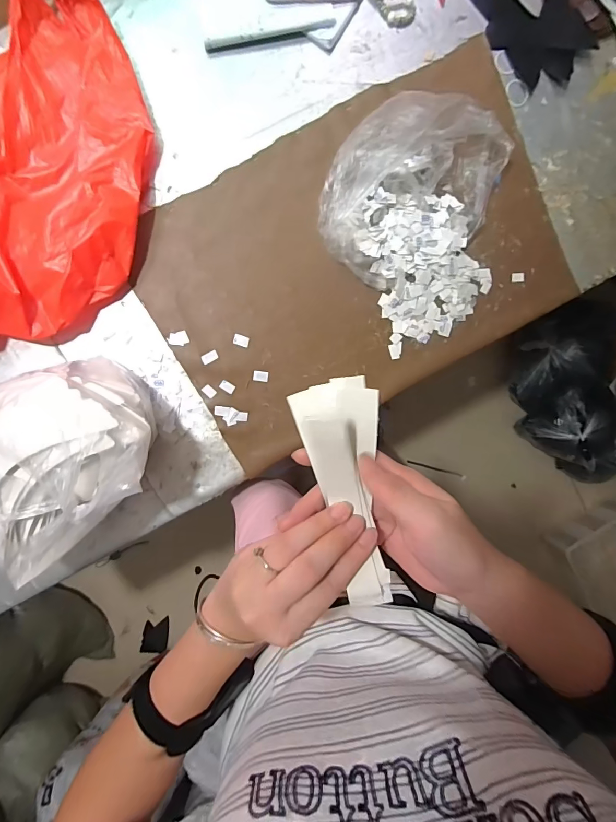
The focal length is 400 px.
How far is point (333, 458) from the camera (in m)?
0.262
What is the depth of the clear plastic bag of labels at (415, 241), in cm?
63.8
